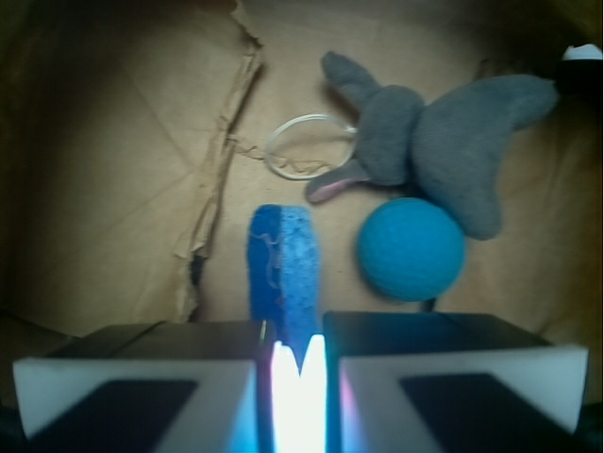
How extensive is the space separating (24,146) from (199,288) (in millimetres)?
97

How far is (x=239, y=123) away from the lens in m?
0.131

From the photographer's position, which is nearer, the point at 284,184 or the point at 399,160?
the point at 399,160

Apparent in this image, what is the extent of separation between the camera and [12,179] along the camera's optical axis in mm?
123

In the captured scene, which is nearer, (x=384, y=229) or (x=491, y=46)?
(x=384, y=229)

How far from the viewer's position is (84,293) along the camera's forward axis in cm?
12.7

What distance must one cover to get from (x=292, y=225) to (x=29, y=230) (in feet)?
0.368

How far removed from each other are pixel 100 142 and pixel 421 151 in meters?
0.126

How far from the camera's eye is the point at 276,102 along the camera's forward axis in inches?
5.20

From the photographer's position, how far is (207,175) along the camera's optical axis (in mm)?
127

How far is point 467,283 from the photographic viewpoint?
0.137 metres

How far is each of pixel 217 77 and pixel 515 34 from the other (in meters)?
0.135

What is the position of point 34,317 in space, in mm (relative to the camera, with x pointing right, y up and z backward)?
(-109, -37, -125)

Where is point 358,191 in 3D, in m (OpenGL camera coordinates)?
(0.031, 0.018, -0.137)

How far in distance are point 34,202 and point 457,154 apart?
164 mm

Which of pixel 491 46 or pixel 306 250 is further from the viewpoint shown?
pixel 491 46

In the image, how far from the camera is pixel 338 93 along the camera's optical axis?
0.134m

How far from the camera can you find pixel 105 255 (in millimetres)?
127

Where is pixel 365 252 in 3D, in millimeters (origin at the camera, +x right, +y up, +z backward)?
(30, -8, -118)

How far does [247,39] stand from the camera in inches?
4.98

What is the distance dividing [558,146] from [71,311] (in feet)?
0.746
